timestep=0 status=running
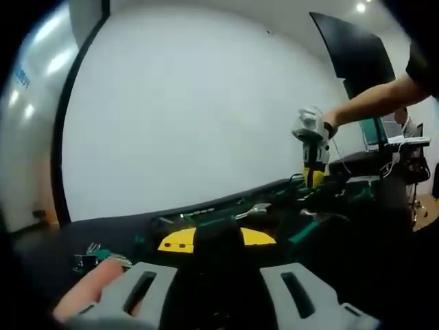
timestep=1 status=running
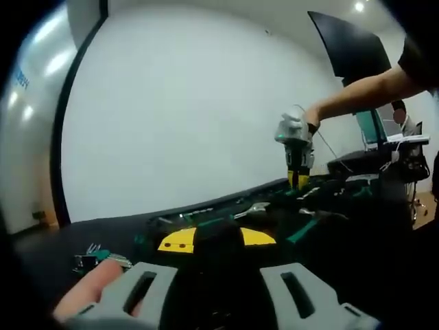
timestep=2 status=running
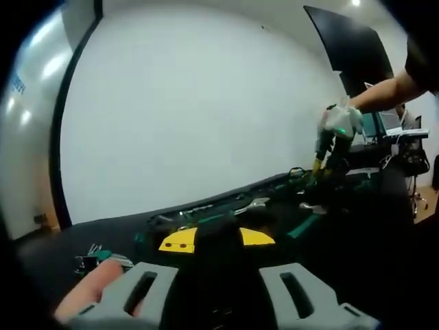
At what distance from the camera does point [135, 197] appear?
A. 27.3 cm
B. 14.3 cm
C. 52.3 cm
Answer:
C
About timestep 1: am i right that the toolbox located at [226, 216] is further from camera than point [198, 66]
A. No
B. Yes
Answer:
A
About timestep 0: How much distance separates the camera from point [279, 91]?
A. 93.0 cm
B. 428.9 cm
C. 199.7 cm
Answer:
A
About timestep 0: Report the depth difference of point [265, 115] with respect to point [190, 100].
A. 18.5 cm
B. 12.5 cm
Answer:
A
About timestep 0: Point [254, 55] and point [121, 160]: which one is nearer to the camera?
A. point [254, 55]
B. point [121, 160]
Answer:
B
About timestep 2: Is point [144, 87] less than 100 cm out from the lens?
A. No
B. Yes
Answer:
B
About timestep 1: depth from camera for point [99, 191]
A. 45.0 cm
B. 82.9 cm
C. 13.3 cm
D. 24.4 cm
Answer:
A
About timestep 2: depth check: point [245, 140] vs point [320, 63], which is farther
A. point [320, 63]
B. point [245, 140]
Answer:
A
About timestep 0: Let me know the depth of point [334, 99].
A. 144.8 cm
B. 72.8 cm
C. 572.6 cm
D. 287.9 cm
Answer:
A
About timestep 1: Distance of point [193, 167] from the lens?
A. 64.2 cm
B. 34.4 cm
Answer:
A
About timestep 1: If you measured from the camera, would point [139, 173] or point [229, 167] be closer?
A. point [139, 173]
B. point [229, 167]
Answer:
A
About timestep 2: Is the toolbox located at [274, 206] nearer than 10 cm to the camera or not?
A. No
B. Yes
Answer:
A
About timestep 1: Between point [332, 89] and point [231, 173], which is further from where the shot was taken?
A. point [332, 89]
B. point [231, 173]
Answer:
A
